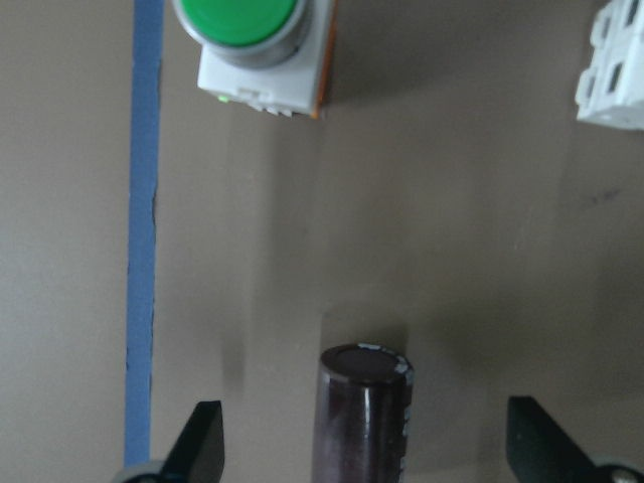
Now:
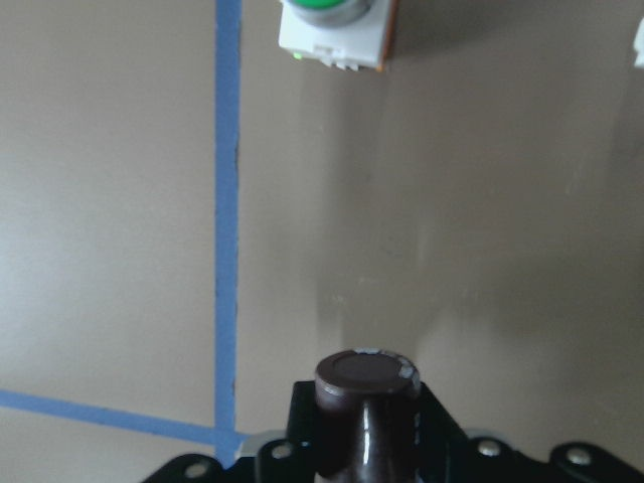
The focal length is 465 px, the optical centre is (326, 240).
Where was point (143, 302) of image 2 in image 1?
[38, 376]
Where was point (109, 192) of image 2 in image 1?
[0, 247]
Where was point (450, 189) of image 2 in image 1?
[392, 246]
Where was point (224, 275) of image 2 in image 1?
[138, 343]
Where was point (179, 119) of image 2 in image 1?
[87, 164]
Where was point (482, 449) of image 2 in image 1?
on the gripper
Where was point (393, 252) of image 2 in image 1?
[332, 315]
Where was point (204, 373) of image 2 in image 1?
[112, 461]
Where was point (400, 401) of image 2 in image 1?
moved
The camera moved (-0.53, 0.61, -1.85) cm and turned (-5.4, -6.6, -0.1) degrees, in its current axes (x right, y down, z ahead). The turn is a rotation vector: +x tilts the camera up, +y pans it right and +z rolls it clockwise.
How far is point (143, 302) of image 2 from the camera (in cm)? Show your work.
In image 1: (38, 376)
Lens distortion: small
Without the rotation = (38, 376) rotated by (5.4, 6.6, 0.1) degrees = (112, 323)
Parallax in x = 112 − 143 = -31 px
Pixels from centre = 112 − 326 = -214 px
Depth = (focal length × move right − pixels from centre × move ahead) ÷ parallax = (465 × (-0.53) − (-214) × (-1.85)) ÷ (-31) = (-246.45 − 395.9) ÷ (-31) = -642.35 ÷ (-31) = 20.7 cm
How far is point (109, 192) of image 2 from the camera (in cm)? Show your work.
In image 1: (0, 247)
Lens distortion: small
Without the rotation = (0, 247) rotated by (5.4, 6.6, 0.1) degrees = (73, 204)
Parallax in x = 73 − 109 = -36 px
Pixels from centre = 73 − 326 = -253 px
Depth = (focal length × move right − pixels from centre × move ahead) ÷ parallax = (465 × (-0.53) − (-253) × (-1.85)) ÷ (-36) = (-246.45 − 468.05) ÷ (-36) = -714.5 ÷ (-36) = 19.8 cm
